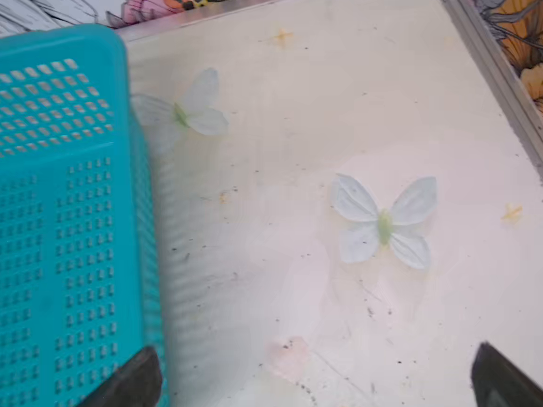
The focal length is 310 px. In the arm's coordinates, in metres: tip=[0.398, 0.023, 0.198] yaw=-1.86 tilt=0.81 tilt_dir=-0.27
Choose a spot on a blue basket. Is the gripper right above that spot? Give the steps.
Blue basket: at (16, 290)
Spot straight below the gripper: (318, 325)
Offset right in the picture ≈ -0.271 m
Offset up in the picture ≈ 0.029 m
Picture right, in the arm's axes = (cos(yaw), sin(yaw)) = (cos(-1.86), sin(-1.86)) = (-0.285, -0.958)
Picture up, in the arm's axes = (-sin(yaw), cos(yaw)) = (0.958, -0.285)
Move = offset right × picture right + offset up × picture up = -0.271 × (-0.285, -0.958) + 0.029 × (0.958, -0.285) = (0.105, 0.251) m
Goal = tip + move = (0.398, 0.023) + (0.105, 0.251) = (0.503, 0.274) m
Length of the move = √(0.105² + 0.251²) = 0.272 m
Lined up (within 0.02 m)? 0.272 ≥ 0.02, so no
